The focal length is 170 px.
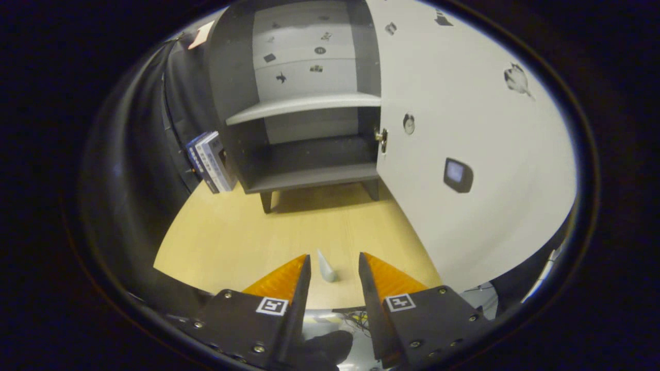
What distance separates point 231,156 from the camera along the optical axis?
309 mm

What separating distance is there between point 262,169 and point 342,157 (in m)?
0.23

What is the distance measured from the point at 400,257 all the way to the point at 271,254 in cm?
31.6

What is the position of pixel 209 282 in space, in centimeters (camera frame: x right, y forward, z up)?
(-33.6, 29.3, -27.8)

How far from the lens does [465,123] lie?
117 millimetres

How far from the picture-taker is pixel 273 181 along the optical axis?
405 millimetres

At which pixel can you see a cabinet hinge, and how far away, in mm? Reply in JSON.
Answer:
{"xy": [382, 138], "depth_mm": 320}

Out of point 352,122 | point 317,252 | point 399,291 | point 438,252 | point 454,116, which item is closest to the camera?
point 399,291

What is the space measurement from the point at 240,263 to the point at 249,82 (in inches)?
23.66

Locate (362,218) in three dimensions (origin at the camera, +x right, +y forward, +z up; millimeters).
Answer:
(76, 451, -83)

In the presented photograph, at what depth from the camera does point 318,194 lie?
530mm

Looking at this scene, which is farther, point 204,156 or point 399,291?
point 204,156

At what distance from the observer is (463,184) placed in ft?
0.47

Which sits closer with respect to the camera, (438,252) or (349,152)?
(438,252)

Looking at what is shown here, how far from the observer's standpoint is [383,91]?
0.26m

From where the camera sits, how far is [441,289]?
6.4cm

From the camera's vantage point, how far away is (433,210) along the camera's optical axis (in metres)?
0.20

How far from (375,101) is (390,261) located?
402mm

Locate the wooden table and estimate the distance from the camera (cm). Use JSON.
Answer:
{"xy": [232, 232], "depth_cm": 42.7}

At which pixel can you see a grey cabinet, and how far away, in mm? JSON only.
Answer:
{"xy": [309, 175], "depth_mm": 414}
